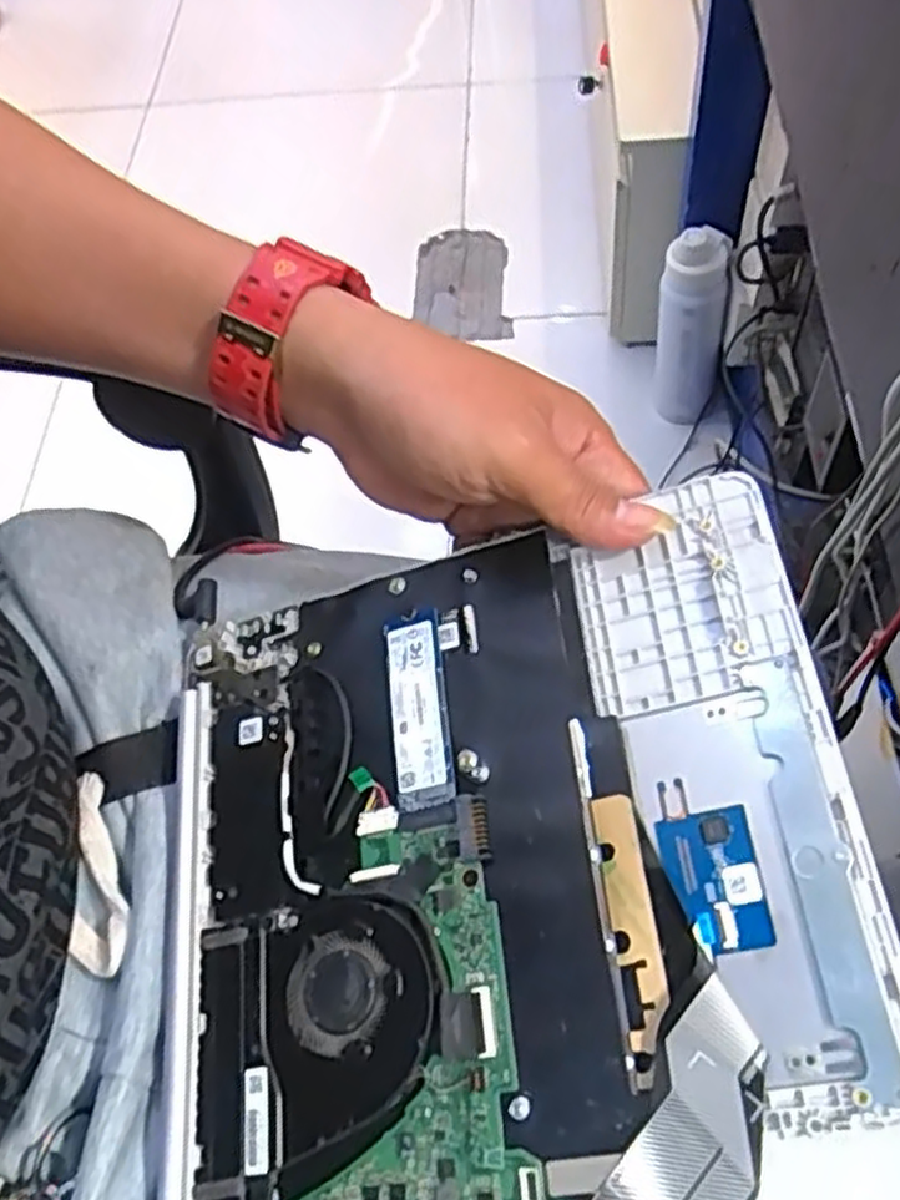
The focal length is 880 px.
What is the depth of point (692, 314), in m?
1.061
